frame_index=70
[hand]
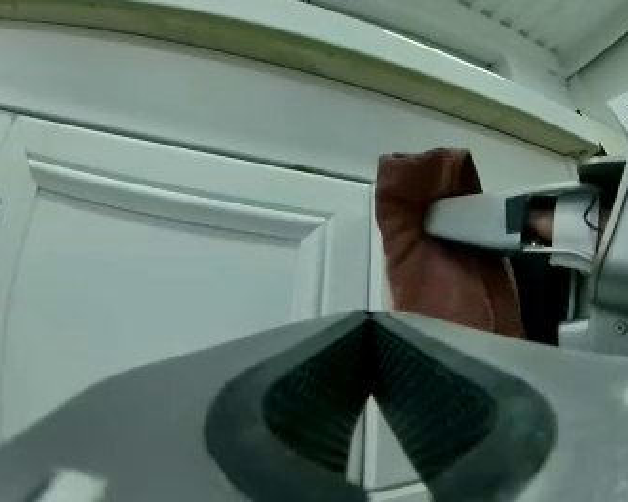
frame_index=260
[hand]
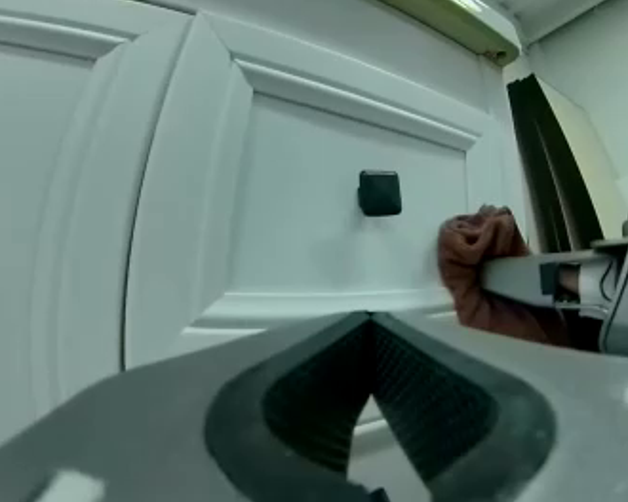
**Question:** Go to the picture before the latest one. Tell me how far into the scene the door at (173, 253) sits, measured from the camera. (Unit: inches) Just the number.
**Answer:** 7.3

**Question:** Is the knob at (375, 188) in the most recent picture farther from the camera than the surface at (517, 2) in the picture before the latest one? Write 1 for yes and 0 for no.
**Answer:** 0

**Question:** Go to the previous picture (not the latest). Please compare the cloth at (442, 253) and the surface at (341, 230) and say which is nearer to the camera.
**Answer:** cloth at (442, 253)

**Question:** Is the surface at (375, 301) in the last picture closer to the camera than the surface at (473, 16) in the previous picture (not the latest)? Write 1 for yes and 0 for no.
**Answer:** 1

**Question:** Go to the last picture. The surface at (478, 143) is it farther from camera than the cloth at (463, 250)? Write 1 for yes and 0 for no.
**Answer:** 1

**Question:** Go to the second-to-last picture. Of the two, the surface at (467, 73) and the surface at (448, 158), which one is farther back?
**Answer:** surface at (467, 73)

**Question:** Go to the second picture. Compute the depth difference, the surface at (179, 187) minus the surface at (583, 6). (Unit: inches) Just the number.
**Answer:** -39.7

